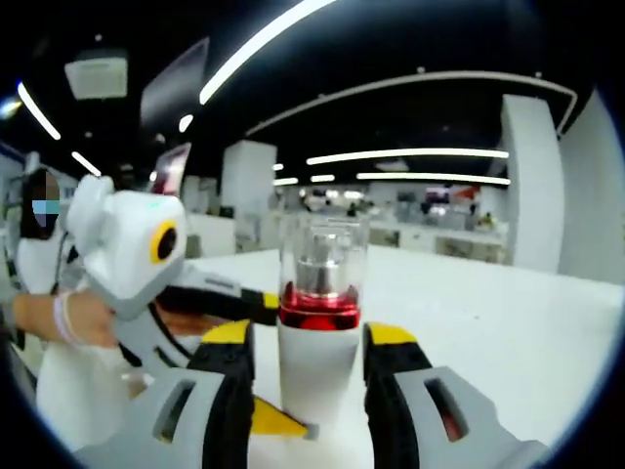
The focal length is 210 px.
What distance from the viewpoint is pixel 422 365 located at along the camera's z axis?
0.062 metres

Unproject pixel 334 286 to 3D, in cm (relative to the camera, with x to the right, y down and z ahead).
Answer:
(1.1, 2.4, 9.0)

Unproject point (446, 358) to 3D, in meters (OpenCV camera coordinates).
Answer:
(0.180, 0.163, 0.191)

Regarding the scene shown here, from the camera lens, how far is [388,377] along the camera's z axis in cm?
6.0

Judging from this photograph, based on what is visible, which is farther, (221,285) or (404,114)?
(404,114)

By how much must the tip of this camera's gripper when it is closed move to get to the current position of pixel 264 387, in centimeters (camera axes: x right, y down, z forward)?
(-5.7, 10.0, 3.7)

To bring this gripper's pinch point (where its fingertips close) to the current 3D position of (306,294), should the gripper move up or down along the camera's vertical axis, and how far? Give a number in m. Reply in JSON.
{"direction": "up", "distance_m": 0.028}

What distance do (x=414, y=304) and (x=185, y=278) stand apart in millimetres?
393

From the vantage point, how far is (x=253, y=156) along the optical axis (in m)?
4.460

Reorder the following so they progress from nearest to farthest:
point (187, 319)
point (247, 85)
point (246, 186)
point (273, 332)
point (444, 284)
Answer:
point (187, 319) → point (273, 332) → point (444, 284) → point (247, 85) → point (246, 186)

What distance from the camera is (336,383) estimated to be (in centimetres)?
8.7

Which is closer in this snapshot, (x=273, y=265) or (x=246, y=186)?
(x=273, y=265)

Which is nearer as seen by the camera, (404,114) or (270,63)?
(270,63)

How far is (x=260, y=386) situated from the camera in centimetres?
16.6

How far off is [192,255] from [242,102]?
2.939 meters

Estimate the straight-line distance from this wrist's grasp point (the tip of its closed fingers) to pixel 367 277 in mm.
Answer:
436

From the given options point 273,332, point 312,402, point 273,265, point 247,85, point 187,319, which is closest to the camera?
point 312,402

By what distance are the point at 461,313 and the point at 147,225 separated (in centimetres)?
46.6

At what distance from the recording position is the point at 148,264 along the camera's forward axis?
101mm

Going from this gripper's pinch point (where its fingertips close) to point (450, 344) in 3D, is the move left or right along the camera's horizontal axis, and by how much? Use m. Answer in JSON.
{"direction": "right", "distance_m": 0.194}

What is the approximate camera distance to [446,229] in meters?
2.577

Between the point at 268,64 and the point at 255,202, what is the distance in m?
3.005

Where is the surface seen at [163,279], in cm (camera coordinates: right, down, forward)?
(-10.8, 3.4, 12.4)

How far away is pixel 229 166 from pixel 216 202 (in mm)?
950

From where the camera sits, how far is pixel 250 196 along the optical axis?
4475mm

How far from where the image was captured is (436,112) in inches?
96.86
